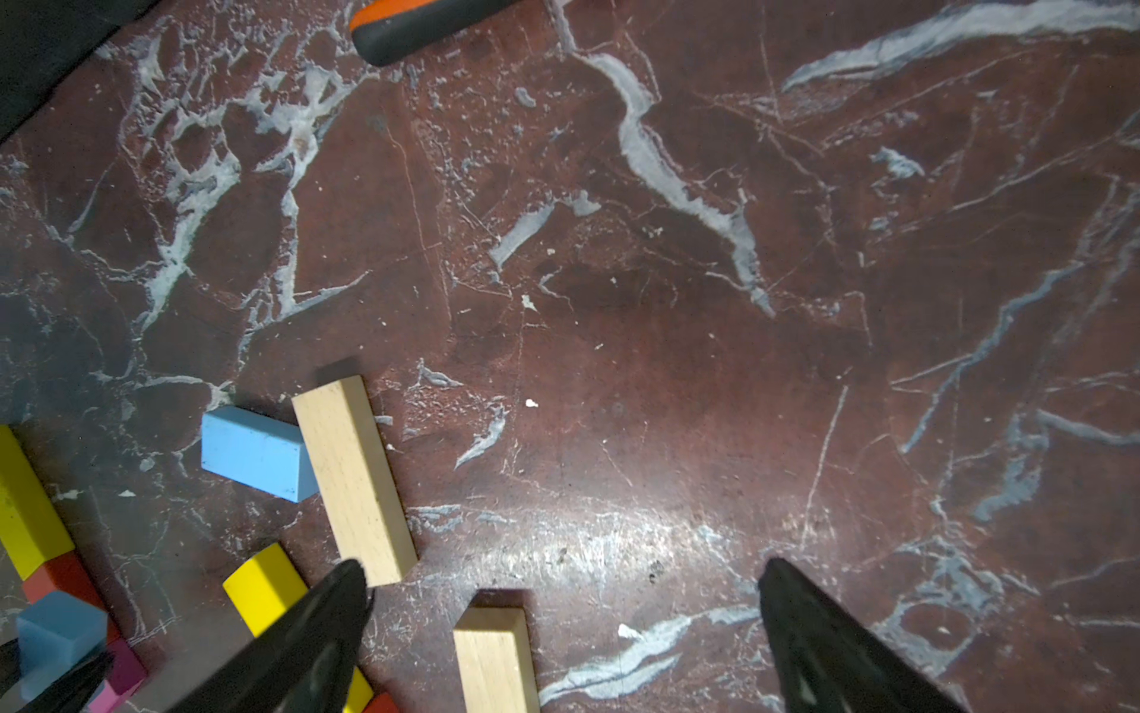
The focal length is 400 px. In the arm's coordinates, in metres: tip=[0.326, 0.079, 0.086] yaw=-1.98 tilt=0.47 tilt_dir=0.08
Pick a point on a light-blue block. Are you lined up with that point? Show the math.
Light-blue block: at (255, 451)
Going straight down, the gripper lands at: (605, 469)
Gap right in the image ≈ -0.167 m
Gap up in the image ≈ -0.002 m
Image right, in the arm's axes = (cos(yaw), sin(yaw)) = (cos(-1.98), sin(-1.98)) = (-0.398, -0.917)
Image up, in the arm's axes = (-sin(yaw), cos(yaw)) = (0.917, -0.398)
Move = gap right × image right + gap up × image up = -0.167 × (-0.398, -0.917) + (-0.002) × (0.917, -0.398) = (0.065, 0.154) m
Goal = tip + move = (0.326, 0.079) + (0.065, 0.154) = (0.391, 0.233) m
Length of the move = √(0.065² + 0.154²) = 0.167 m
Lined up (within 0.02 m)? 0.167 ≥ 0.02, so no
